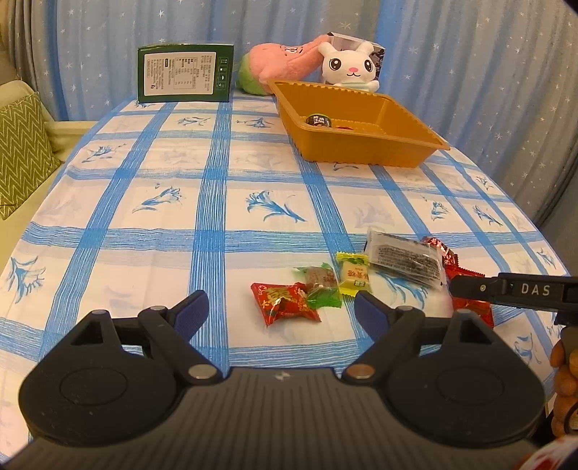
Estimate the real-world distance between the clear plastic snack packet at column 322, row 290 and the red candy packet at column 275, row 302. 1.5 inches
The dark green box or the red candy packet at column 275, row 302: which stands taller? the dark green box
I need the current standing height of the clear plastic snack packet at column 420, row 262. 0.9 inches
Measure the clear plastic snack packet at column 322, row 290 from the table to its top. 0.6 inches
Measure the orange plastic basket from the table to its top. 2.6 inches
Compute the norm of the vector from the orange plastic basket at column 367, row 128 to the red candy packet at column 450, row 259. 13.9 inches
